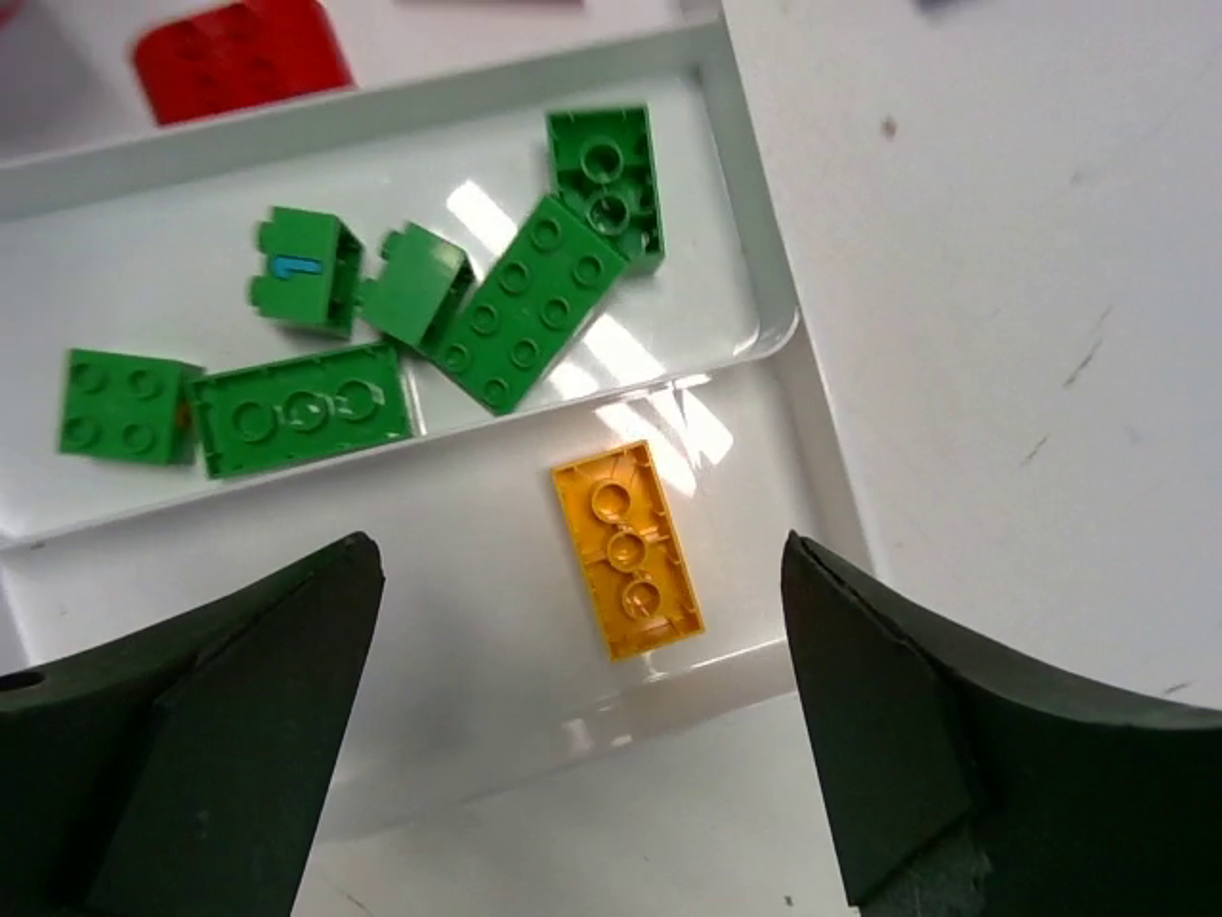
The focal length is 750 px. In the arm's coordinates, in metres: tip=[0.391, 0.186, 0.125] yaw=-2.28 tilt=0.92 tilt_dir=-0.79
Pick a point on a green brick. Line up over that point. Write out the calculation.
Green brick: at (273, 415)
Spot straight below the gripper: (562, 529)
Error right in the image ≈ -0.089 m
Error up in the image ≈ 0.034 m
Image right, in the arm's axes = (cos(yaw), sin(yaw)) = (cos(-2.28), sin(-2.28)) = (-0.651, -0.759)
Image up, in the arm's axes = (-sin(yaw), cos(yaw)) = (0.759, -0.651)
Move = error right × image right + error up × image up = -0.089 × (-0.651, -0.759) + 0.034 × (0.759, -0.651) = (0.084, 0.045) m
New position = tip + move = (0.391, 0.186) + (0.084, 0.045) = (0.475, 0.231) m
Length of the move = √(0.084² + 0.045²) = 0.095 m
Lined up before moving (within 0.02 m)? 0.095 ≥ 0.02, so no
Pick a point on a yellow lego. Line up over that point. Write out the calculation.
Yellow lego: at (613, 501)
Spot straight below the gripper: (562, 529)
Error right in the image ≈ 0.016 m
Error up in the image ≈ 0.009 m
Image right, in the arm's axes = (cos(yaw), sin(yaw)) = (cos(-2.28), sin(-2.28)) = (-0.651, -0.759)
Image up, in the arm's axes = (-sin(yaw), cos(yaw)) = (0.759, -0.651)
Move = error right × image right + error up × image up = 0.016 × (-0.651, -0.759) + 0.009 × (0.759, -0.651) = (-0.004, -0.018) m
New position = tip + move = (0.391, 0.186) + (-0.004, -0.018) = (0.387, 0.168) m
Length of the move = √((-0.004)² + (-0.018)²) = 0.018 m
Lined up before moving (within 0.02 m)? 0.018 < 0.02, so yes
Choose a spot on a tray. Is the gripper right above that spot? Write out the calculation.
Tray: at (489, 688)
Spot straight below the gripper: (562, 529)
Error right in the image ≈ -0.023 m
Error up in the image ≈ -0.055 m
Image right, in the arm's axes = (cos(yaw), sin(yaw)) = (cos(-2.28), sin(-2.28)) = (-0.651, -0.759)
Image up, in the arm's axes = (-sin(yaw), cos(yaw)) = (0.759, -0.651)
Move = error right × image right + error up × image up = -0.023 × (-0.651, -0.759) + (-0.055) × (0.759, -0.651) = (-0.027, 0.053) m
New position = tip + move = (0.391, 0.186) + (-0.027, 0.053) = (0.364, 0.239) m
Length of the move = √((-0.027)² + 0.053²) = 0.059 m
Lined up (within 0.02 m)? 0.059 ≥ 0.02, so no
